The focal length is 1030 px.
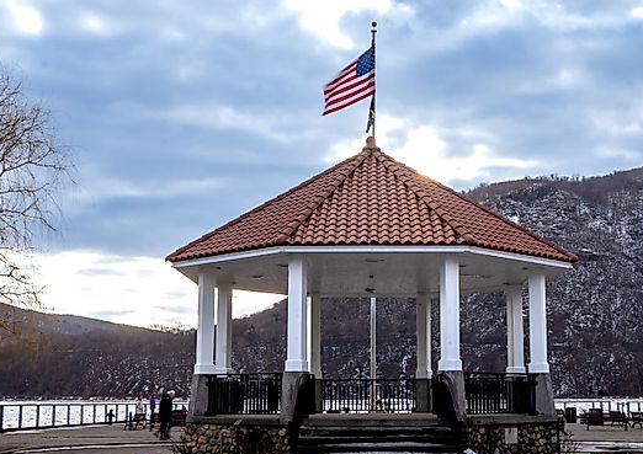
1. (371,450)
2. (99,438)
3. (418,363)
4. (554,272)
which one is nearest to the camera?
(371,450)

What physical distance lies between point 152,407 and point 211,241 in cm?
2023

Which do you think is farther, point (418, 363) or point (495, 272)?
point (418, 363)

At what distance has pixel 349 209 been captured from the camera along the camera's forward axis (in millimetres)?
20102

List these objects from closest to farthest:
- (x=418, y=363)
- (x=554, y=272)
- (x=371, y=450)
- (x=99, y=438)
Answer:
(x=371, y=450)
(x=554, y=272)
(x=418, y=363)
(x=99, y=438)

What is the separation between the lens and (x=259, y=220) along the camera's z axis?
2101 centimetres

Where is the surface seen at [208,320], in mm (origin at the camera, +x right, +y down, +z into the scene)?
(-2262, 1882, 20794)

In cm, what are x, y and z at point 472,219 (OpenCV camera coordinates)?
(305, -15, 2062)

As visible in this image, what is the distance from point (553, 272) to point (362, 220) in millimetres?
4388

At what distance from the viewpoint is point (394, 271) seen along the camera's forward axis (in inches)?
860

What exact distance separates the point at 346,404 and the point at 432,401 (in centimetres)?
274

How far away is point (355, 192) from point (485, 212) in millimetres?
3093

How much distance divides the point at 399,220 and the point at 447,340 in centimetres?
246

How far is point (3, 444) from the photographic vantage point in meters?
29.6

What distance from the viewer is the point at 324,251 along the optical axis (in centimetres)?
1848

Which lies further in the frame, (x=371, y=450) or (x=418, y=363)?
(x=418, y=363)

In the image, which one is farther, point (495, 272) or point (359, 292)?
point (359, 292)

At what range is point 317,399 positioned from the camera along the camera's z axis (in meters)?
22.4

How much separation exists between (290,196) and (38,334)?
6.36 meters

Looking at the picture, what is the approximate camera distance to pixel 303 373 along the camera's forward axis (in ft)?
59.8

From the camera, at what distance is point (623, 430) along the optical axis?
3714 centimetres

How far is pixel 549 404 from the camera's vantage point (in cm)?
1947

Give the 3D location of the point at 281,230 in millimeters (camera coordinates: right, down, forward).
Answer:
(-736, 68, 19006)
